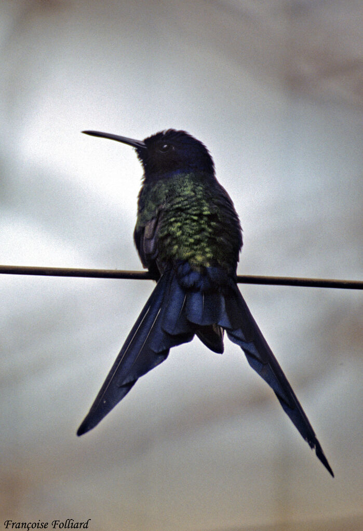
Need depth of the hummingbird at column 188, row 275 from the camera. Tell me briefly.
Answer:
21.7 centimeters from the camera.
